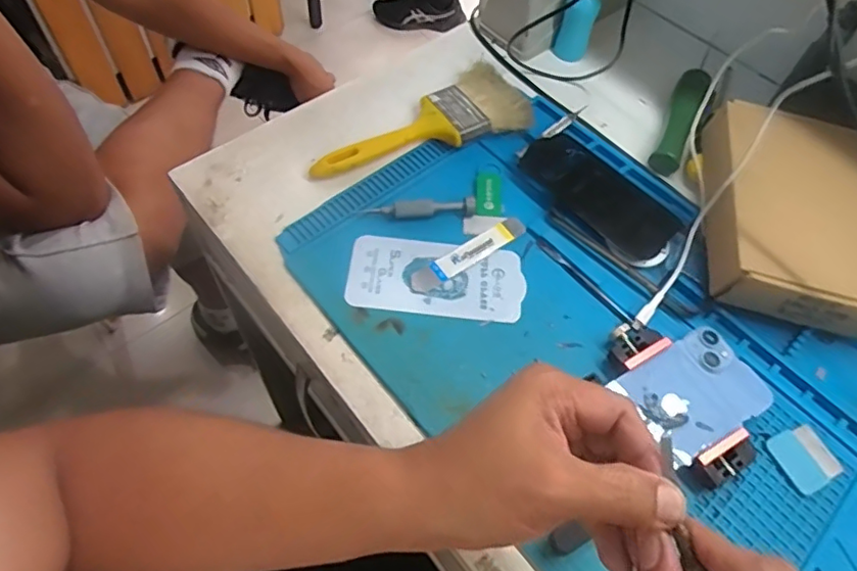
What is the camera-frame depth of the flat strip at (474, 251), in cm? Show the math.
Edges: (411, 288), (522, 223)
Real span parallel to the image plane ≈ 11.2 cm
Apparent span = √((522 - 411)² + (288 - 223)²) = 129 px
Focal length ≈ 580 px
Depth = focal length × real span / apparent span = 580 × 11.2 / 129 = 50.4 cm
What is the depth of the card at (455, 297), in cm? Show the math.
Edges: (348, 269), (527, 290)
Real span parallel to the image plane ≈ 15.3 cm
Apparent span = √((527 - 348)² + (290 - 269)²) = 180 px
Depth = focal length × real span / apparent span = 580 × 15.3 / 180 = 49.3 cm
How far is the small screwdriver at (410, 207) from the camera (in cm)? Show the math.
Edges: (359, 213), (475, 206)
Real span parallel to the image plane ≈ 10.6 cm
Apparent span = √((475 - 359)² + (213 - 206)²) = 116 px
Depth = focal length × real span / apparent span = 580 × 10.6 / 116 = 53.0 cm
